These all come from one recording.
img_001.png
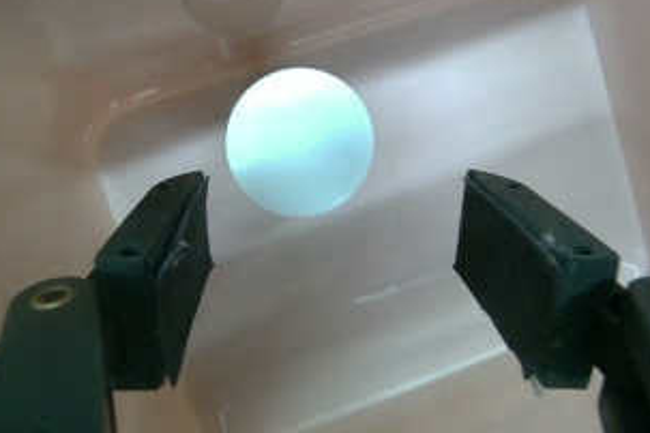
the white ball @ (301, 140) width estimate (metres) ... 0.040
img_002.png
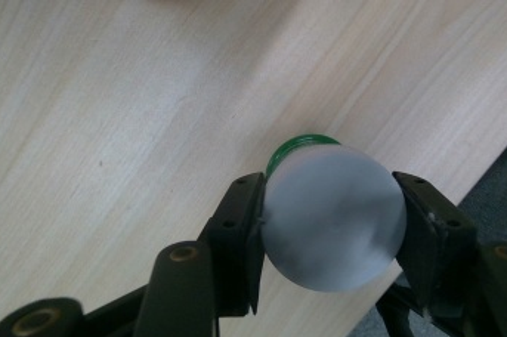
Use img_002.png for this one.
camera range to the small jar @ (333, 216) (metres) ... 0.081
